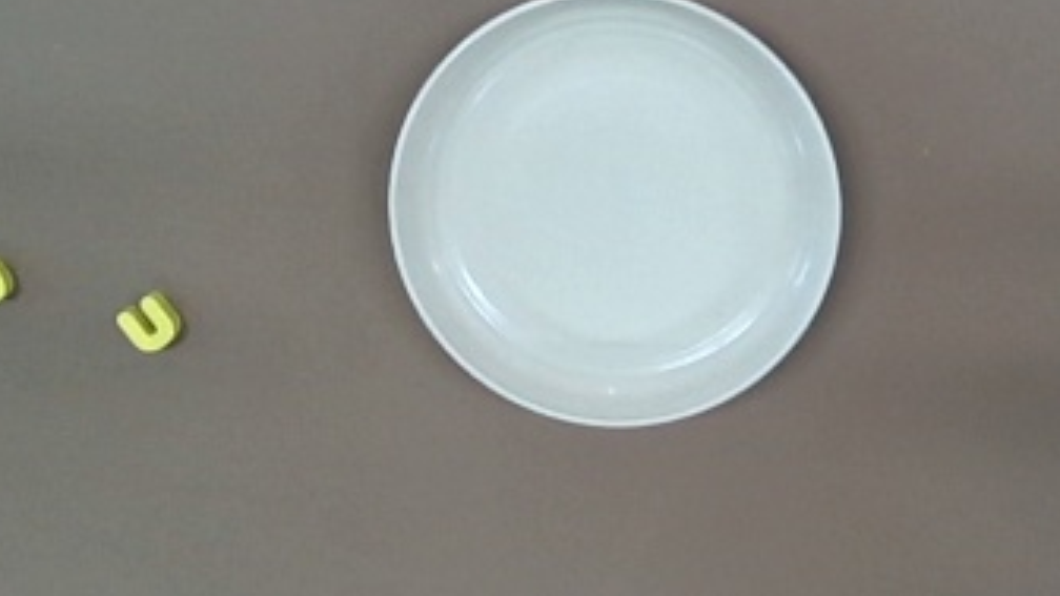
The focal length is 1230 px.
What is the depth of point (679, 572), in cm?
60.6
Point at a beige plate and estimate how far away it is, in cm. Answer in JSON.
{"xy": [613, 206], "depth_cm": 55.7}
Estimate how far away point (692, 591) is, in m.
0.61
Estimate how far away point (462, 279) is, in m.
0.56
